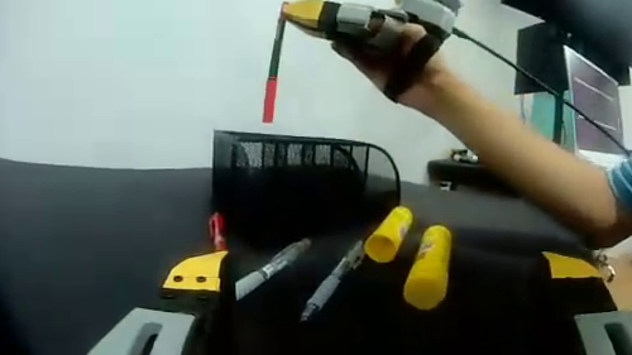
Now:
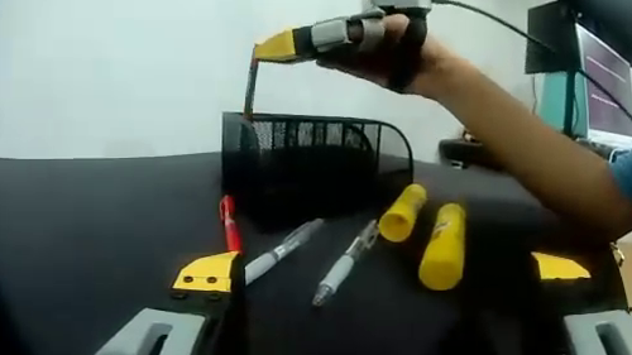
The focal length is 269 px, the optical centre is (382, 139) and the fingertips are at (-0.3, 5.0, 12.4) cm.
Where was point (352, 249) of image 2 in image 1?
[338, 269]
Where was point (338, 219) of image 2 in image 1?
[325, 239]
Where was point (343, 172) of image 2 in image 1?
[331, 193]
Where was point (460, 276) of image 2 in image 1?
[444, 296]
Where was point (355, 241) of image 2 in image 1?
[342, 262]
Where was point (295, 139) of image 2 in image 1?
[284, 159]
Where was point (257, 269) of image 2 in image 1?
[246, 286]
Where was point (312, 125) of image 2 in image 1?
[302, 146]
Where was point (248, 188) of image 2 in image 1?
[238, 207]
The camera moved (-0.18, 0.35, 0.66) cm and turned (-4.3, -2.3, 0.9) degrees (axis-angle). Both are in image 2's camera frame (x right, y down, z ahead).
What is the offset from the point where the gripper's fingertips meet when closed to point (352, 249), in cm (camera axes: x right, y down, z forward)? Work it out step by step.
Same point in image 1: (338, 269)
Lens distortion: too large to triangulate
Depth ≈ 19.3 cm
Right of the camera ≈ -2.4 cm
Down from the camera ≈ 8.5 cm
From the fingertips = (right, down, depth) - fingertips = (-2.4, 8.5, 19.3) - (-0.3, 5.0, 12.4) = (-2.1, 3.5, 6.9) cm
Between the fingers? no
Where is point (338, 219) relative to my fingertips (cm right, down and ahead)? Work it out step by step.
Same point in image 1: (325, 239)
Lens distortion: small
Without the rotation = (325, 239) rotated by (4.3, 2.3, -0.9) degrees = (339, 217)
Parallax in y = 217 - 219 = -2 px, too small to triangulate
Depth ≈ 26.9 cm
Right of the camera ≈ -4.7 cm
Down from the camera ≈ 8.4 cm
From the fingertips = (right, down, depth) - fingertips = (-4.7, 8.4, 26.9) - (-0.3, 5.0, 12.4) = (-4.4, 3.4, 14.5) cm
Between the fingers? no
